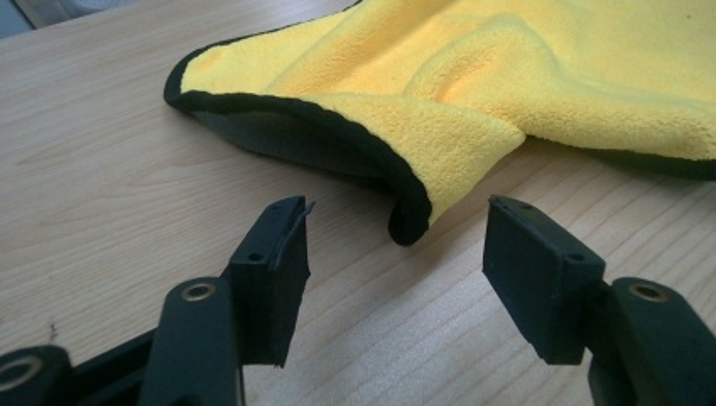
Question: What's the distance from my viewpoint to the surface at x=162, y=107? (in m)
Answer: Around 0.220 meters.

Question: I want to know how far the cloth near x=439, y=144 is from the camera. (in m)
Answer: The cloth near x=439, y=144 sits about 0.120 meters away.

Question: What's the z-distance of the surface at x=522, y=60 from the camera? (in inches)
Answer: Around 6.2 inches.

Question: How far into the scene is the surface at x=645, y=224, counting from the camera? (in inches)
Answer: It's 5.8 inches away.

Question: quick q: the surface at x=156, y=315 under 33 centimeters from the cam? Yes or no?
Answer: Yes.

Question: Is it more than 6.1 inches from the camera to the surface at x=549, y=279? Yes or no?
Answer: No.

